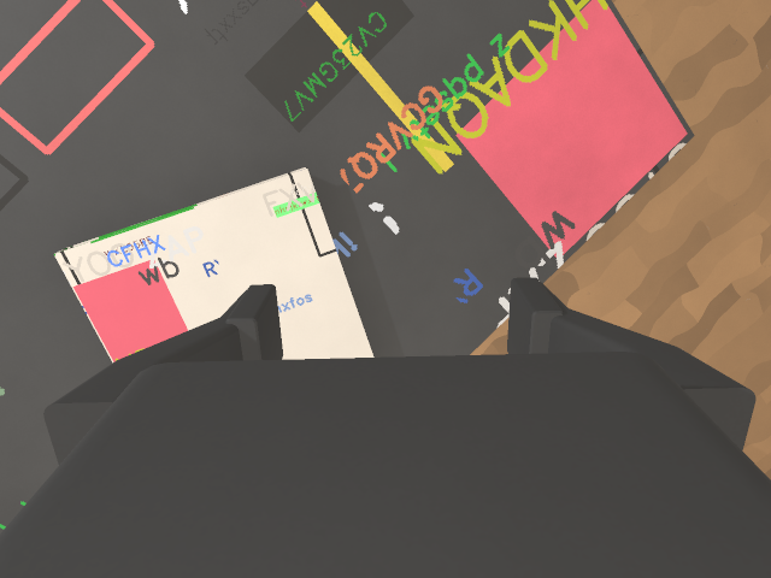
How long is a straight line from the fingertips to the surface at <93, 229>? Measure in m. Leave out the unit. Answer: 0.172
How far do you have to raise or lower the gripper, in its own frame, to point straight at the surface at <290, 136>? Measure in m. Answer: 0.041 up
Ignoring left-right and up-down, how far ahead of the fingers along the tool axis is the book at <215, 266>? Measure in m. Leave out the unit. Answer: 0.096
Fingertips: closer than 0.19 m to the surface at <653, 308>? Yes or no? Answer: No.
How far must the arm move sideways so the gripper is aligned with the book at <215, 266>? Measure in m. Answer: 0.085 to the left
How far forward must the end effector still travel before its fingertips draw even with the surface at <290, 136>? Measure in m. Leave out the unit. Answer: 0.123
